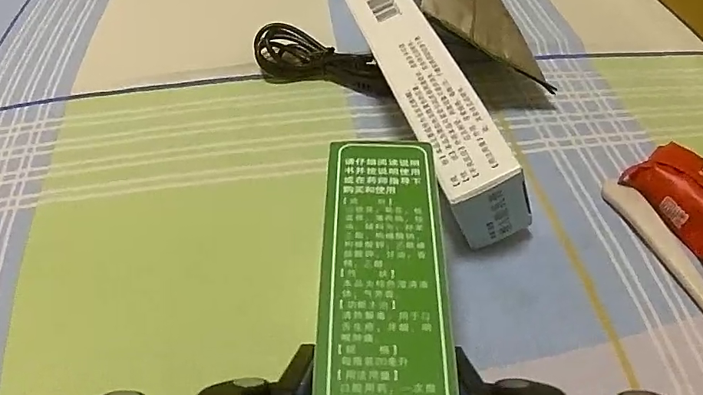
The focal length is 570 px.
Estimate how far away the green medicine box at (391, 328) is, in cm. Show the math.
Actual span ≈ 2.9 cm
Endpoints: (317, 328), (451, 328)
Span in pixels = 451 - 317 = 134 px
Depth = focal length × actual span / span in pixels = 570 × 2.9 / 134 = 12.3 cm
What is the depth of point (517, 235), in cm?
22.1
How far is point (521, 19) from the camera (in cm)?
33.3
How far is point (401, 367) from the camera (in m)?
0.115
